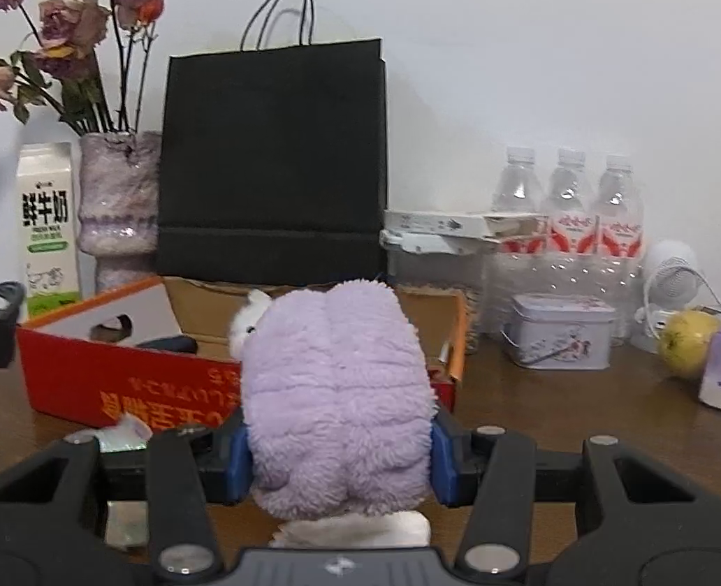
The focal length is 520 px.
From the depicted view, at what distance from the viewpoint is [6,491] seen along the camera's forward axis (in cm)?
6.5

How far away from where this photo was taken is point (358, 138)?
0.501 metres

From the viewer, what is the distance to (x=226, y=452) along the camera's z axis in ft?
0.325

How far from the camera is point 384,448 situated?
112 mm

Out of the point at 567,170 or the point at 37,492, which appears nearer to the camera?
the point at 37,492

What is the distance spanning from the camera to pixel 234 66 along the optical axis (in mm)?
516

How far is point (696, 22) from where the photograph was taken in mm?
515

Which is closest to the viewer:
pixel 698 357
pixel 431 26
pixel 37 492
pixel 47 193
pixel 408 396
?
pixel 37 492

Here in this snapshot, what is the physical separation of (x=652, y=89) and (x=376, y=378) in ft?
2.058

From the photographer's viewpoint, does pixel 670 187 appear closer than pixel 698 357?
No

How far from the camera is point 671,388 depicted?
0.436 meters

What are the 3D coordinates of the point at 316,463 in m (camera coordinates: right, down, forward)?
(-0.010, 0.037, 0.110)

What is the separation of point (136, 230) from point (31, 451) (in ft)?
1.067

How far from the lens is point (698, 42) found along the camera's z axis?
52.1 centimetres

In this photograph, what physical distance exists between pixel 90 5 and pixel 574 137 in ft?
1.894

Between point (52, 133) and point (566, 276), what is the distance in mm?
758

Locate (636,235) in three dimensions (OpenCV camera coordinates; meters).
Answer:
(0.320, -0.066, 0.541)

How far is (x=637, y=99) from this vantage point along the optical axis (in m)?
0.554

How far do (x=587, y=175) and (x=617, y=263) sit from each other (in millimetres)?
116

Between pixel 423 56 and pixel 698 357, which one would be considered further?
pixel 423 56

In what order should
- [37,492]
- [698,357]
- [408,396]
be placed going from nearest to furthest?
1. [37,492]
2. [408,396]
3. [698,357]

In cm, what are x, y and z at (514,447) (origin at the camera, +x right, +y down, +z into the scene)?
(2.9, 2.9, 9.2)

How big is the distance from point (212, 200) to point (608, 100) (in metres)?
0.490
